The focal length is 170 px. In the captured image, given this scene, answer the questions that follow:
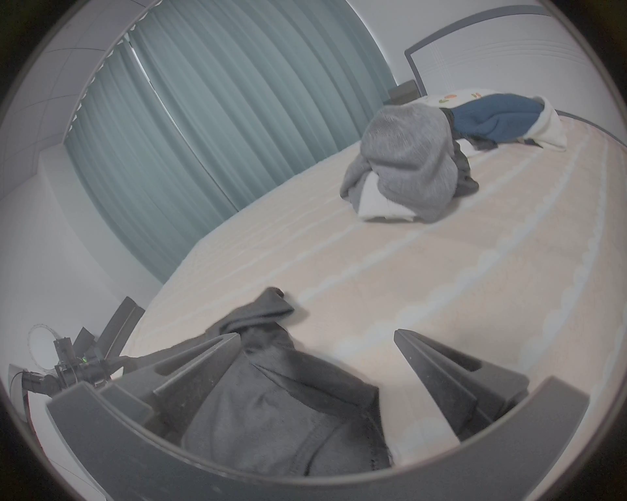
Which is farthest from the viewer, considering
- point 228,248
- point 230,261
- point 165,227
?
point 165,227

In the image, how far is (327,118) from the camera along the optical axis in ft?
3.48

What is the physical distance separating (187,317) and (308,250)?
0.31 metres

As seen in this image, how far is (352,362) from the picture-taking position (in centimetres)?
11.3

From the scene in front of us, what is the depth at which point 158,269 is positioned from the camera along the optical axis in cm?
172.0

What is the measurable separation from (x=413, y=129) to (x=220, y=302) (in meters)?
0.41

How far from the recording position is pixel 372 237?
20.8 centimetres

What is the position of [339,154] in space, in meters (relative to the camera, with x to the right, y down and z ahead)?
(0.147, -0.541, 0.869)

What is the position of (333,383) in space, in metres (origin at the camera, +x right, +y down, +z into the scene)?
(0.013, 0.082, 0.088)

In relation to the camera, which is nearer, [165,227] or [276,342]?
[276,342]

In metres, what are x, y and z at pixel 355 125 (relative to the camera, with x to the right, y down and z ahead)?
(0.337, -0.985, 1.122)

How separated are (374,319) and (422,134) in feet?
0.70

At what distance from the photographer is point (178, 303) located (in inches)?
16.03

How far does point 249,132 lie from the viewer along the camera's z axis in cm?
106.3

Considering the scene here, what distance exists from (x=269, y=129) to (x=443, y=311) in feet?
4.65

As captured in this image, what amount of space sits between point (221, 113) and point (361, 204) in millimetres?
1419

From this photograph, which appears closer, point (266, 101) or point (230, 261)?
point (230, 261)

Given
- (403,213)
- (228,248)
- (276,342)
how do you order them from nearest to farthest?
1. (276,342)
2. (403,213)
3. (228,248)

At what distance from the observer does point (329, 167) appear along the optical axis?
2.255ft

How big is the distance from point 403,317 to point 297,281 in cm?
13.7

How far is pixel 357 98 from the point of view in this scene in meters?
1.01

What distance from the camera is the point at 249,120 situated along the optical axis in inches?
39.85
